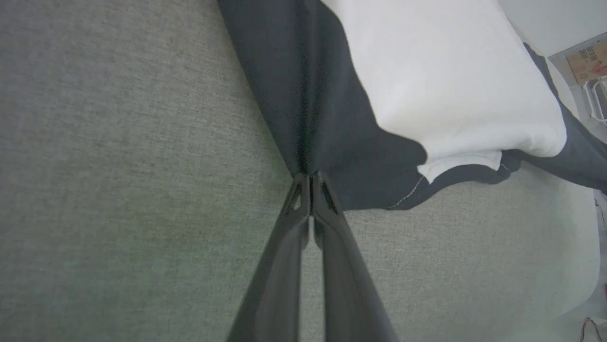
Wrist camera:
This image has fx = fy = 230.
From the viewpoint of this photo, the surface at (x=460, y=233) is 0.218 m away.
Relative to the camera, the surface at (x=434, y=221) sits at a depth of 0.210 m.
